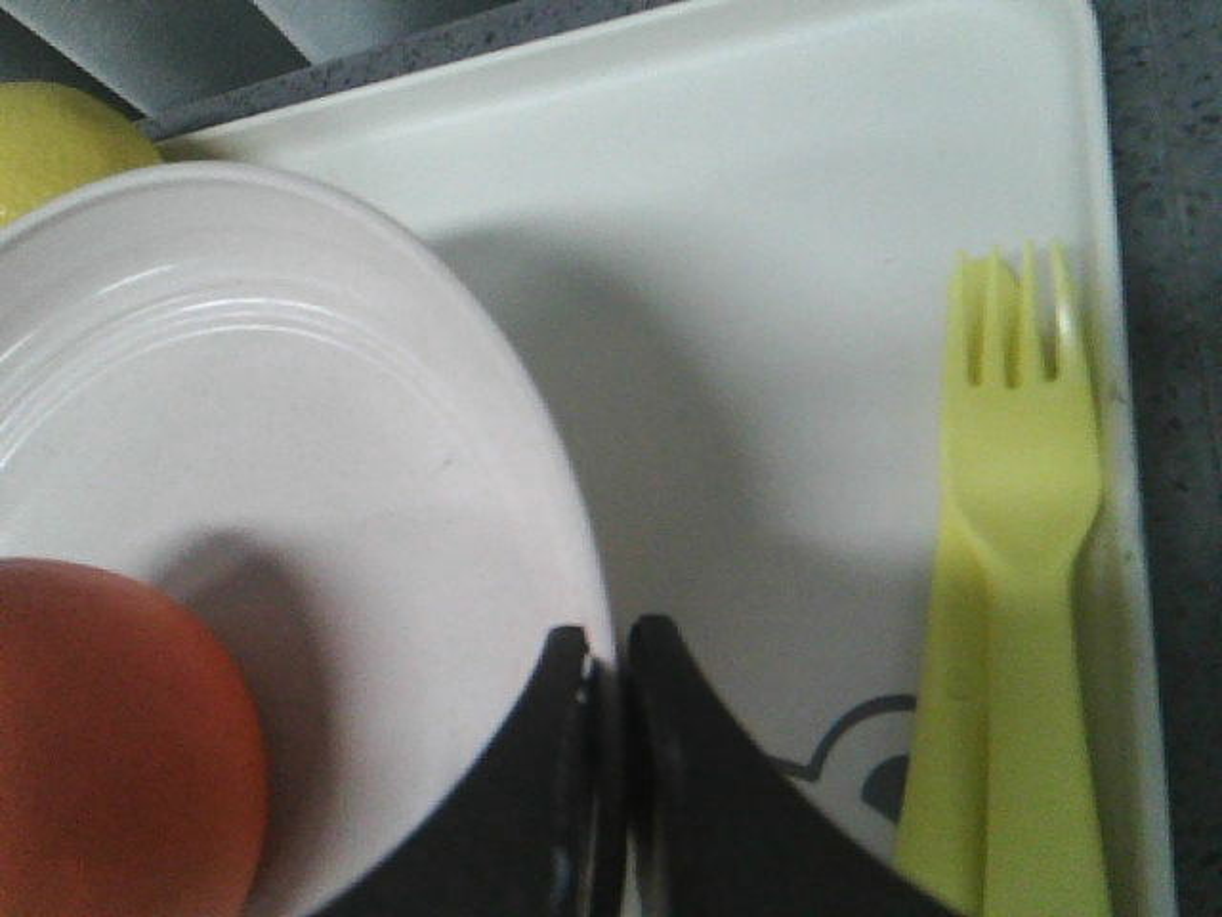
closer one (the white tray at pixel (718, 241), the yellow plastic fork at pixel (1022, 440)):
The yellow plastic fork
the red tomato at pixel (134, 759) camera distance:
12.6 centimeters
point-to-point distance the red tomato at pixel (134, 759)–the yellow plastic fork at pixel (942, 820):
11.8 centimeters
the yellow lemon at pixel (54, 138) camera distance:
23.6 centimeters
